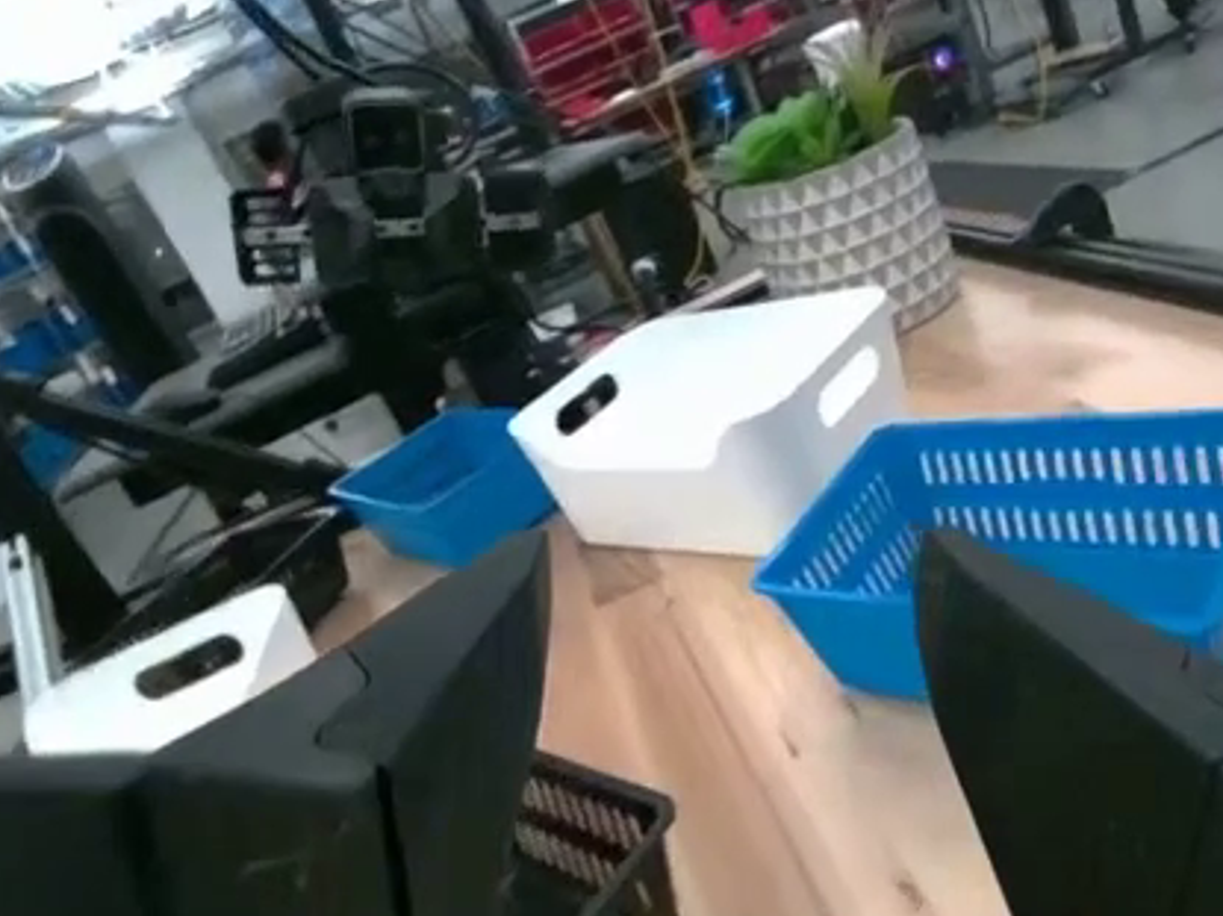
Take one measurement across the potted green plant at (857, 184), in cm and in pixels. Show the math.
Physical size ≈ 13.3 cm
Edge pixels: (736, 221), (925, 164)
Size in pixels = √((925 - 736)² + (221 - 164)²) = 197 px
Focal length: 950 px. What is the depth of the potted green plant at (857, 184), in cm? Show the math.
Distance from the camera = focal length · physical size / size in pixels = 950 · 13.3 / 197 = 64.1 cm
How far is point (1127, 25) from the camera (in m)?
3.94
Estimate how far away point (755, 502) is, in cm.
44.9
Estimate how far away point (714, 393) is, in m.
0.61
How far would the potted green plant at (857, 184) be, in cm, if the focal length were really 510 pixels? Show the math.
Distance from the camera = focal length · physical size / size in pixels = 510 · 13.3 / 197 = 34.4 cm
